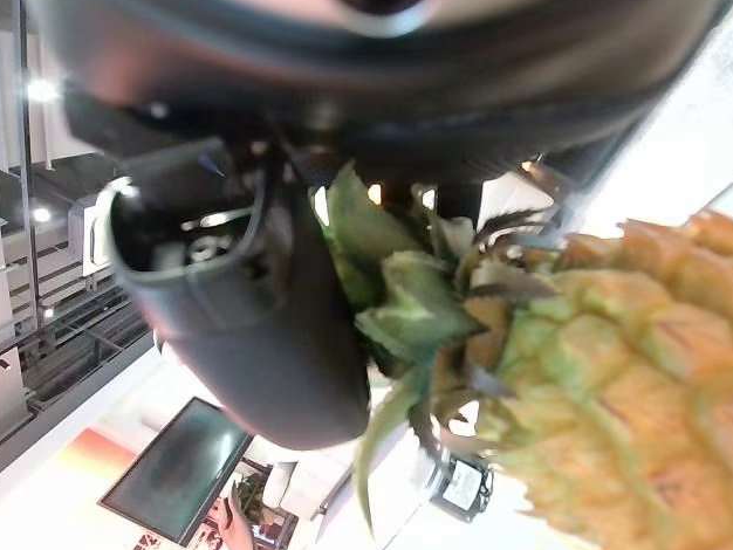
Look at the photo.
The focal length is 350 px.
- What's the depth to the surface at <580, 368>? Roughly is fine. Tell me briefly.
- Somewhere near 0.07 m.
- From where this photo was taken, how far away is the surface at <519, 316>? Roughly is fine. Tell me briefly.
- 0.08 m, roughly.
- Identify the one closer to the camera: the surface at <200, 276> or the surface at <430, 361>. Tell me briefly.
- Looks like the surface at <200, 276>.
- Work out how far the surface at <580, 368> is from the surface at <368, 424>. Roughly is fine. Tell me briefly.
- Straight line: 0.05 m.
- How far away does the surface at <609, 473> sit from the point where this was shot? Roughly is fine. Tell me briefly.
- About 0.07 m from the camera.
